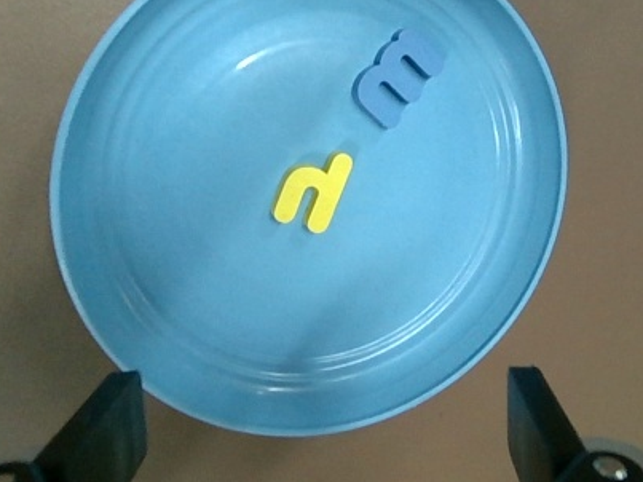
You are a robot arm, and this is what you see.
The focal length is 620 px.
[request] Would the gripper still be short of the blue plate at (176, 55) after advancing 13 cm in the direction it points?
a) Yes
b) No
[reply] b) No
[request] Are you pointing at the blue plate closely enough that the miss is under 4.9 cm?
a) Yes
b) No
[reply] b) No
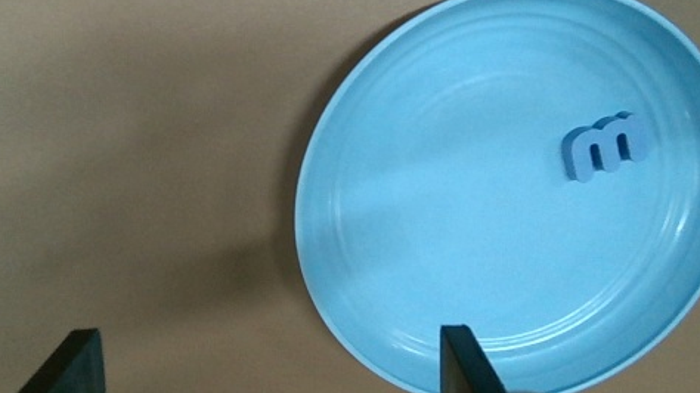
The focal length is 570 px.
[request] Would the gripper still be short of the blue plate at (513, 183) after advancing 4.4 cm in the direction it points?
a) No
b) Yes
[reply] b) Yes
